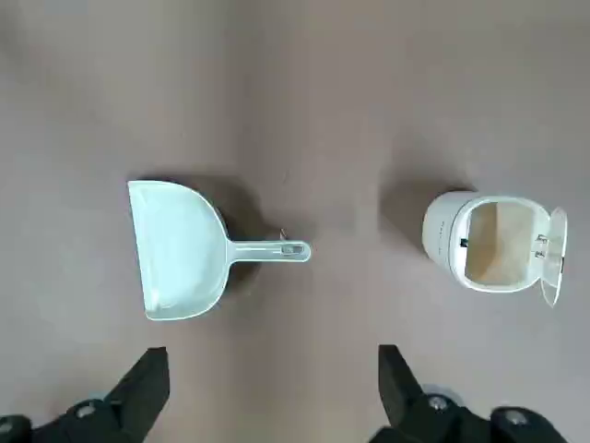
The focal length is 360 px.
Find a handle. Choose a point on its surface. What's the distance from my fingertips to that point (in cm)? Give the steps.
Where the fingertips would meet: pixel (276, 348), depth: about 15.6 cm
Handle: pixel (242, 251), depth: about 54.8 cm
Forward = object depth - fingertip depth = 54.8 - 15.6 = 39.2 cm
Right of the fingertips: about -7.3 cm
Down from the fingertips: about -1.1 cm
Distance = sqrt(forward^2 + right^2 + down^2) = sqrt(39.2^2 + (-7.3)^2 + (-1.1)^2) = 39.9 cm
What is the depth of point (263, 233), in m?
0.596
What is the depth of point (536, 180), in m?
0.584
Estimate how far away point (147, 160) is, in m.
0.576
